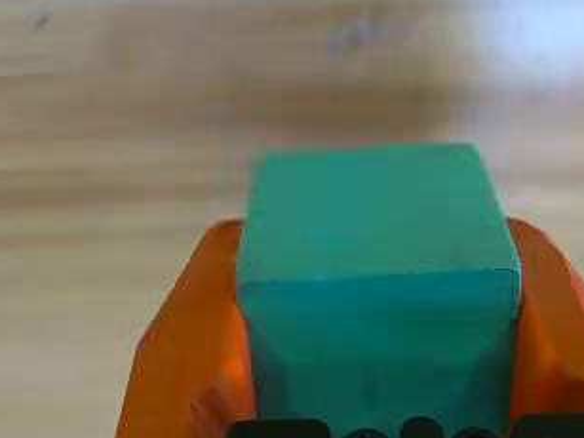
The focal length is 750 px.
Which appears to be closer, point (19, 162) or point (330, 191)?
point (330, 191)

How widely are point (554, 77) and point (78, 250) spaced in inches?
4.97

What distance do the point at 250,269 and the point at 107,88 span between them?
8.1 centimetres

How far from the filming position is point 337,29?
163mm

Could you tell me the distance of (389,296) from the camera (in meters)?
0.11

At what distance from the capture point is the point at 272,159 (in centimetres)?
13.5

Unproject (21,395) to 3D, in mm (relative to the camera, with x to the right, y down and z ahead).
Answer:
(-81, 53, 228)

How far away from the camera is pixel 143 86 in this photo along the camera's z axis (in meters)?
0.17

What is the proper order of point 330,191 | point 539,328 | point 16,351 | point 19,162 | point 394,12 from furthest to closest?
point 16,351 > point 19,162 > point 394,12 > point 330,191 > point 539,328

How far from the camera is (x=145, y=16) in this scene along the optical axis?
165mm

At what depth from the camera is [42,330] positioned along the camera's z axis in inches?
8.43

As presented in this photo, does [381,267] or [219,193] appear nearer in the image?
[381,267]

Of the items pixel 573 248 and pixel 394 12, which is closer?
pixel 394 12

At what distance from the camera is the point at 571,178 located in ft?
0.59

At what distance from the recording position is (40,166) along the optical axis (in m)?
0.19

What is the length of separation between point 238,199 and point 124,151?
30 mm

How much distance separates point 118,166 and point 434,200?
0.302ft

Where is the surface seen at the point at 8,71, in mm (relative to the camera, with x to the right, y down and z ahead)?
(-65, -34, 174)

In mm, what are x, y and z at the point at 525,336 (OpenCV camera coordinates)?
(34, 17, 109)

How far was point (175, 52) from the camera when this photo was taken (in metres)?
0.17

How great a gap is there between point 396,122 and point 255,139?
1.32 inches

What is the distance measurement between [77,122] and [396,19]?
0.258ft

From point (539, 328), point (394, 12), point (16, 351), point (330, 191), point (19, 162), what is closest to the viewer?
point (539, 328)
